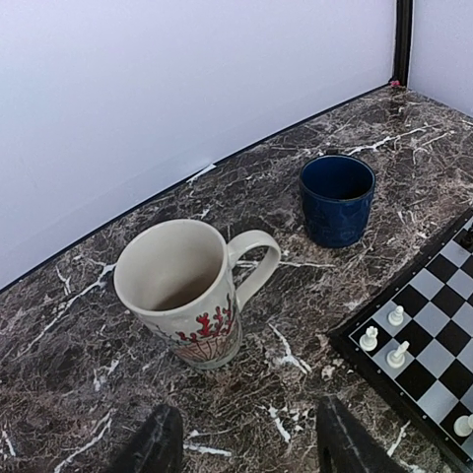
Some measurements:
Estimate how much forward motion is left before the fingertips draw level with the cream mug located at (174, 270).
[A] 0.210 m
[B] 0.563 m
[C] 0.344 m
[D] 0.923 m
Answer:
[A] 0.210 m
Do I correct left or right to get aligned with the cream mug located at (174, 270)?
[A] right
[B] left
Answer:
[B] left
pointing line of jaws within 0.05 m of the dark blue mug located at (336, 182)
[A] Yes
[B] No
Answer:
[B] No
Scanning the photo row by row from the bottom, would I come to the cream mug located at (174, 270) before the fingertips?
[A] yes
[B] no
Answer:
[B] no
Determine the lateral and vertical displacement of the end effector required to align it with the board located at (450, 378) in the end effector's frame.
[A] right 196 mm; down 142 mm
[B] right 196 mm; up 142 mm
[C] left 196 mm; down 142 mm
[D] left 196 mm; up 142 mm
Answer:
[A] right 196 mm; down 142 mm
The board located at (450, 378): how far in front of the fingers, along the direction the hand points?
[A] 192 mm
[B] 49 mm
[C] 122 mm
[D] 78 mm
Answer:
[C] 122 mm
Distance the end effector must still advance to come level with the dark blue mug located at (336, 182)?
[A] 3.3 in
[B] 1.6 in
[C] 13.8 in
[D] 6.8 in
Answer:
[C] 13.8 in
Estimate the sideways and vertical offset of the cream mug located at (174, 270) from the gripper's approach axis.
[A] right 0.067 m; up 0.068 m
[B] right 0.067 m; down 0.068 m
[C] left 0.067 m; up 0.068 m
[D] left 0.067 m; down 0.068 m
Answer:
[D] left 0.067 m; down 0.068 m
